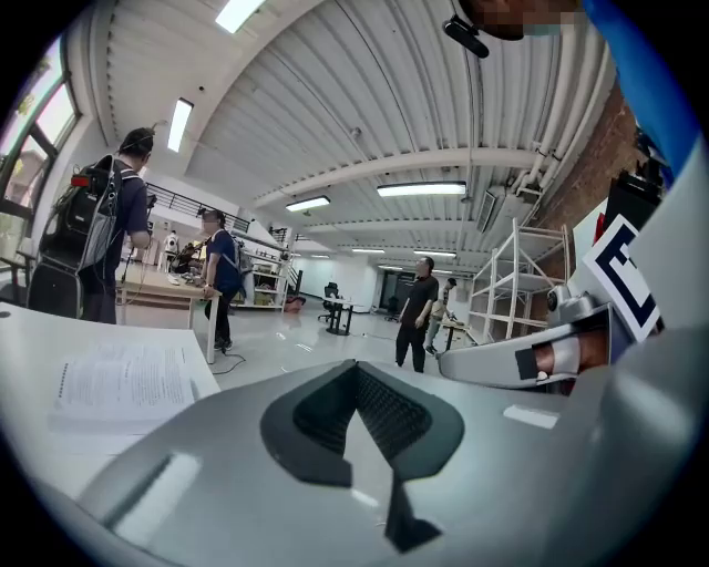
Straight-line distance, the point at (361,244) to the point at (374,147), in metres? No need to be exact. 3.5
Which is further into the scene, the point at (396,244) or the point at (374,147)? point at (396,244)
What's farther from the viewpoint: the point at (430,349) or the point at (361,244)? point at (361,244)
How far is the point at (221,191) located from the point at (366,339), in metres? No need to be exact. 5.1
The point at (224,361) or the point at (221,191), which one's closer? point at (224,361)
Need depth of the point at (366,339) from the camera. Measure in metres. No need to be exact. 3.8
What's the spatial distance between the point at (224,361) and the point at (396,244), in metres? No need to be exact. 5.1
